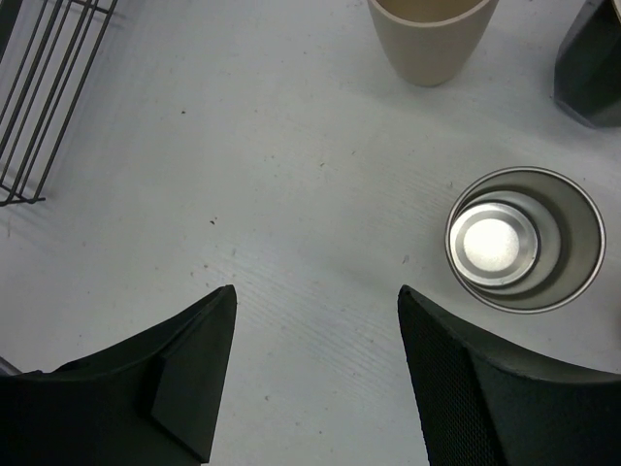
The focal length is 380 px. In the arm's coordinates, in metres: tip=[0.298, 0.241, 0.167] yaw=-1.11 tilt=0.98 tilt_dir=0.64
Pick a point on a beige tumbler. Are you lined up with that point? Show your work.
Beige tumbler: at (432, 34)
Where the gripper would land if lowered vertically: (367, 276)
Gap right in the image ≈ 0.049 m
Gap up in the image ≈ 0.131 m
Image right, in the arm's axes = (cos(yaw), sin(yaw)) = (cos(-1.11), sin(-1.11)) = (0.445, -0.896)
Image up, in the arm's axes = (-sin(yaw), cos(yaw)) = (0.896, 0.445)
Move = gap right × image right + gap up × image up = 0.049 × (0.445, -0.896) + 0.131 × (0.896, 0.445) = (0.139, 0.014) m
New position = tip + move = (0.298, 0.241) + (0.139, 0.014) = (0.437, 0.255) m
Length of the move = √(0.139² + 0.014²) = 0.140 m
Lined up (within 0.02 m)? 0.140 ≥ 0.02, so no
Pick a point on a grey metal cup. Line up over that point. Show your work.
Grey metal cup: at (525, 240)
Where the gripper would land if lowered vertically: (367, 276)
Gap right in the image ≈ 0.114 m
Gap up in the image ≈ 0.026 m
Image right, in the arm's axes = (cos(yaw), sin(yaw)) = (cos(-1.11), sin(-1.11)) = (0.445, -0.896)
Image up, in the arm's axes = (-sin(yaw), cos(yaw)) = (0.896, 0.445)
Move = gap right × image right + gap up × image up = 0.114 × (0.445, -0.896) + 0.026 × (0.896, 0.445) = (0.074, -0.091) m
New position = tip + move = (0.298, 0.241) + (0.074, -0.091) = (0.372, 0.150) m
Length of the move = √(0.074² + (-0.091)²) = 0.117 m
Lined up to begin with (within 0.02 m)? 0.117 ≥ 0.02, so no
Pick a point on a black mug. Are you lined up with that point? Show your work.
Black mug: at (590, 63)
Where the gripper would land if lowered vertically: (367, 276)
Gap right in the image ≈ 0.132 m
Gap up in the image ≈ 0.117 m
Image right, in the arm's axes = (cos(yaw), sin(yaw)) = (cos(-1.11), sin(-1.11)) = (0.445, -0.896)
Image up, in the arm's axes = (-sin(yaw), cos(yaw)) = (0.896, 0.445)
Move = gap right × image right + gap up × image up = 0.132 × (0.445, -0.896) + 0.117 × (0.896, 0.445) = (0.164, -0.066) m
New position = tip + move = (0.298, 0.241) + (0.164, -0.066) = (0.462, 0.175) m
Length of the move = √(0.164² + (-0.066)²) = 0.177 m
Lined up (within 0.02 m)? 0.177 ≥ 0.02, so no
